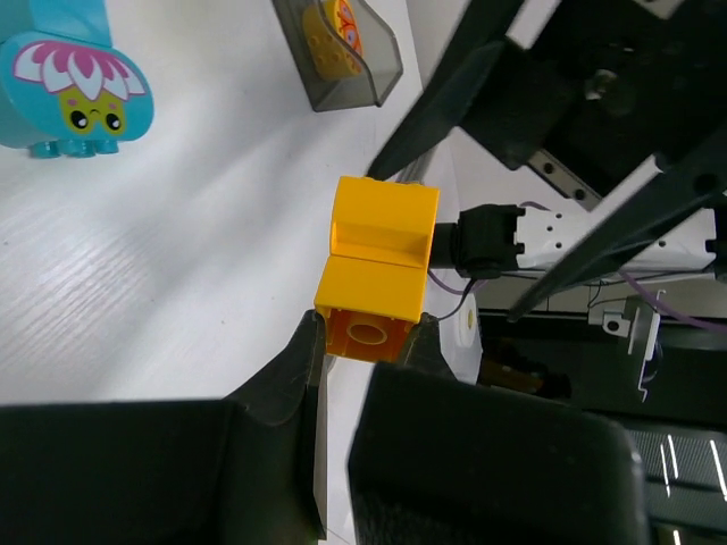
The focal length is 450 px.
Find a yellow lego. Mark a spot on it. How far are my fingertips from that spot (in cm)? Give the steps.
Where the fingertips would meet: at (345, 326), depth ≈ 14.9 cm
Yellow lego: at (369, 298), depth ≈ 13.2 cm
Forward = object depth - fingertip depth = 13.2 - 14.9 = -1.7 cm
Right of the fingertips ≈ 0.8 cm
Down from the fingertips ≈ -1.0 cm
Straight-line distance = √(forward² + right² + down²) = √((-1.7)² + 0.8² + (-1.0)²) = 2.1 cm
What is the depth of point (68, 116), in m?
0.171
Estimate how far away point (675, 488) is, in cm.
357.3
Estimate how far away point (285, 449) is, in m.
0.058
